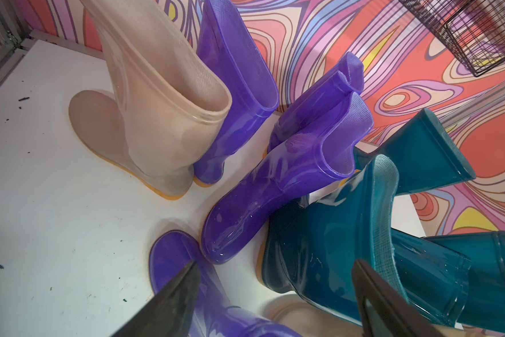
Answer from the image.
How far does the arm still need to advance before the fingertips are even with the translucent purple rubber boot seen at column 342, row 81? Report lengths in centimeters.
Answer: 24.9 cm
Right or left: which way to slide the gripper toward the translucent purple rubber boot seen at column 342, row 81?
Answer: right
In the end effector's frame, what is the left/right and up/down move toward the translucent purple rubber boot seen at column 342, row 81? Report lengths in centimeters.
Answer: 10.1 cm right, 5.9 cm up
